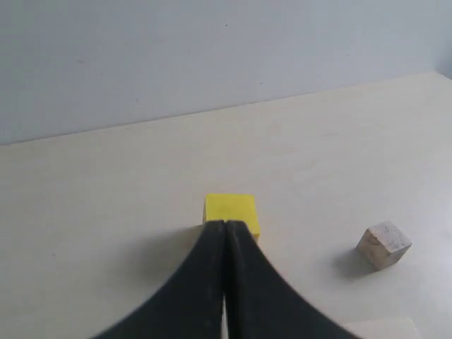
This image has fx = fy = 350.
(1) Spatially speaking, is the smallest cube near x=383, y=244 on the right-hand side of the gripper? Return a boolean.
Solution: True
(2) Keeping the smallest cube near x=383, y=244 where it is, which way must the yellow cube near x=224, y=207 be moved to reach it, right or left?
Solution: right
